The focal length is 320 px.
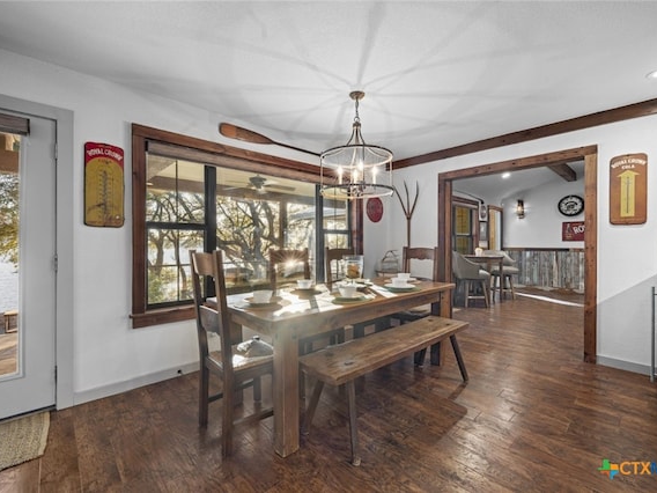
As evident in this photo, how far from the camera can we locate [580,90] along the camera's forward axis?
2.65 meters

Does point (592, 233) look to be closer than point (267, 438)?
No

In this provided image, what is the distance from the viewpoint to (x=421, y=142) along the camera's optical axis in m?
4.02

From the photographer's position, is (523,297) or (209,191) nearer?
(209,191)

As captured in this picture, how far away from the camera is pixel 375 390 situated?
2.45 m

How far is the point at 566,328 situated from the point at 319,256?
3304mm

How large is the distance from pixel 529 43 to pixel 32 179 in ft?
11.0

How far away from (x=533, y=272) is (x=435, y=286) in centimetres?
606

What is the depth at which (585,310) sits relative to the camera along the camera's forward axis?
10.2ft

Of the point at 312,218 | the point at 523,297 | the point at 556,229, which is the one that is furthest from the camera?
the point at 556,229

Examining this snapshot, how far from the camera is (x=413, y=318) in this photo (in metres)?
3.09

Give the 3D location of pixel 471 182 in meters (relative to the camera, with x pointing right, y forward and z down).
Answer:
(2.94, 6.62, -1.32)

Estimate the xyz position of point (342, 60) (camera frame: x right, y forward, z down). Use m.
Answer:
(0.10, 2.17, -1.26)

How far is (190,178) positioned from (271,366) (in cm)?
194

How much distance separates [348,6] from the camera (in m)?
1.69

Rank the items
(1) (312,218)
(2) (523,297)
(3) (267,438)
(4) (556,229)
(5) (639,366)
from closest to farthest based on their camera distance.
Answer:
(3) (267,438) < (5) (639,366) < (1) (312,218) < (2) (523,297) < (4) (556,229)

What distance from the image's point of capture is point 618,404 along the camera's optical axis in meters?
2.23

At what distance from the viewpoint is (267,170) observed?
353cm

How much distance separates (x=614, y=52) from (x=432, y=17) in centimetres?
137

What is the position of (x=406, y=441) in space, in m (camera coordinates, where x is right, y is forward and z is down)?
(0.44, 1.82, 1.11)

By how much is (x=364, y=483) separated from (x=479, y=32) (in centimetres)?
251

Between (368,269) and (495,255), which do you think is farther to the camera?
(495,255)

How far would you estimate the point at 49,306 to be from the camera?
86.5 inches
